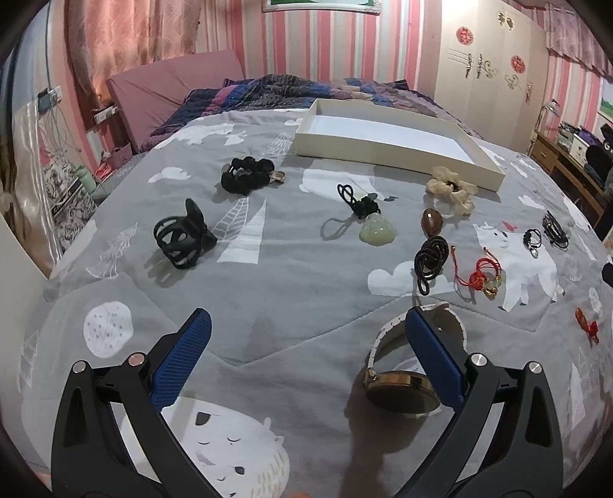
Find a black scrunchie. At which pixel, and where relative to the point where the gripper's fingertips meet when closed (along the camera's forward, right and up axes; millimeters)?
[247,176], offset (121, -65, 110)

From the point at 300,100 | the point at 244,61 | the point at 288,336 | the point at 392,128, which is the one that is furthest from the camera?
the point at 244,61

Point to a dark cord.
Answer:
[431,258]

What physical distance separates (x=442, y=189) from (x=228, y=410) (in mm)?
285

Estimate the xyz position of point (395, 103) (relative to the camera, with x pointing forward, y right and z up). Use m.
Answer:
(1.459, 0.673, 1.057)

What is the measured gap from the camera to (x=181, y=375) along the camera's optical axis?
7.4 centimetres

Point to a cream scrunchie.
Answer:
[452,189]

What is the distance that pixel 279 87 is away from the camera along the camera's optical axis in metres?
1.566

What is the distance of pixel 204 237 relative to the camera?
0.192m

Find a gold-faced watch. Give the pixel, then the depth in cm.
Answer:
[402, 385], 9.3 cm

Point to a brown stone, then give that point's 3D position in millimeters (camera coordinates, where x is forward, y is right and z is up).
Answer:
(432, 221), at (217, 128, 23)

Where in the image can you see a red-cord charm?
[485, 277]

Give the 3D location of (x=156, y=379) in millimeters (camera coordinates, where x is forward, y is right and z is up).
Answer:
(58, -50, -45)

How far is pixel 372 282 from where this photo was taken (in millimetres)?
178

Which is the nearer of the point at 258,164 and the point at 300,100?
the point at 258,164

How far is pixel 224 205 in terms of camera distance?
0.241 metres

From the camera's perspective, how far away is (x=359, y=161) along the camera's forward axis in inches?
12.16

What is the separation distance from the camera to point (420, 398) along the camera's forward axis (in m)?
0.092

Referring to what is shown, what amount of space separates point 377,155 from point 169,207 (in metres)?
0.274

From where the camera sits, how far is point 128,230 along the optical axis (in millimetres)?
215

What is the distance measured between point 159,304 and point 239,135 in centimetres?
32.9

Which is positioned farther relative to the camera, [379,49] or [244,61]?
[244,61]

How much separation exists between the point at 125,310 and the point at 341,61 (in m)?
3.118
